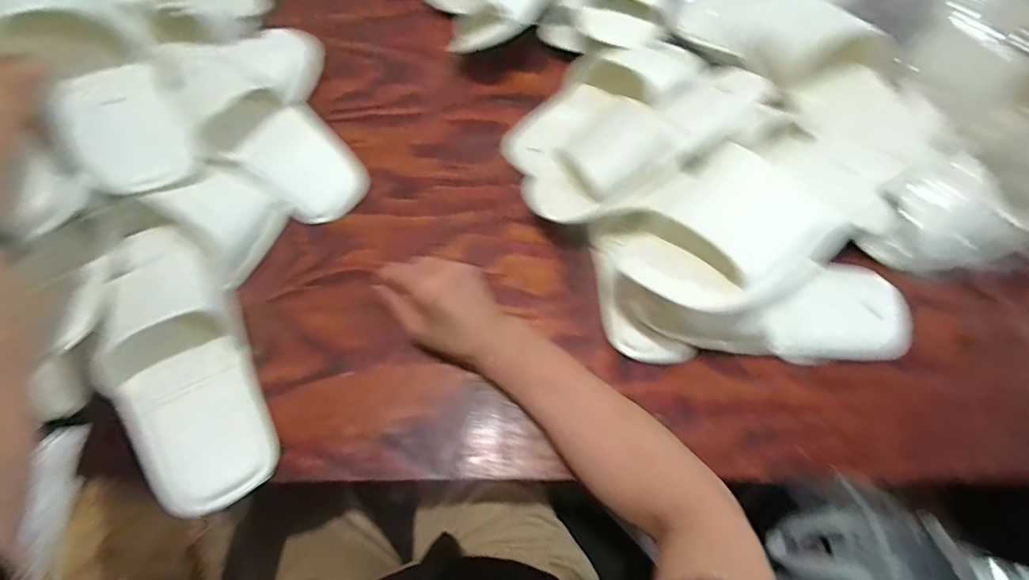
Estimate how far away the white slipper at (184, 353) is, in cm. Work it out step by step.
Edge pixels: (121, 240), (257, 487)
True size parallel to the image plane ≈ 23.2 cm
Size in the image = √((257 - 121)² + (487 - 240)²) = 282 px
Focal length ≈ 490 px
Distance = focal length × true size / size in the image = 490 × 23.2 / 282 = 40.3 cm
